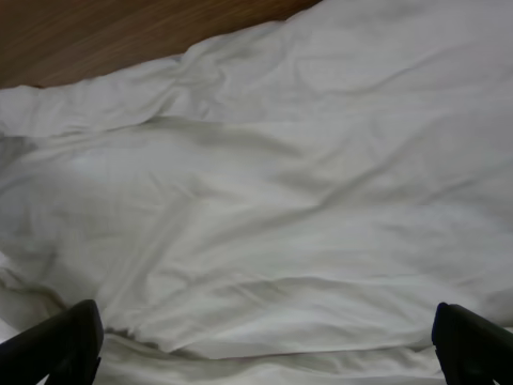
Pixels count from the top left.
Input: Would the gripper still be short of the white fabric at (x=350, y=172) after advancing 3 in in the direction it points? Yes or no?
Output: yes
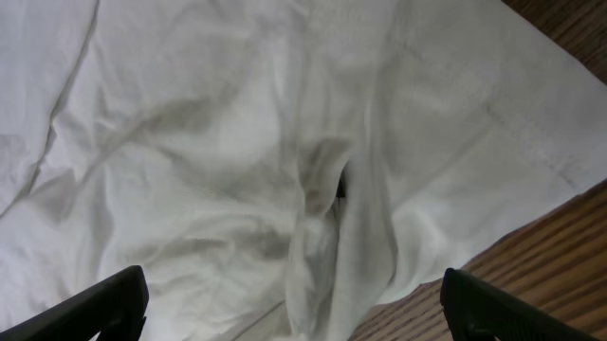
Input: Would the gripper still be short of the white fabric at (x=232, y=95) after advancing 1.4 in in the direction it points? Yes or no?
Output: yes
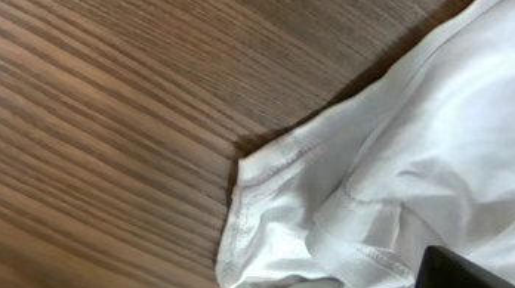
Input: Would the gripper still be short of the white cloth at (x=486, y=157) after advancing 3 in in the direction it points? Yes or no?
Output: yes
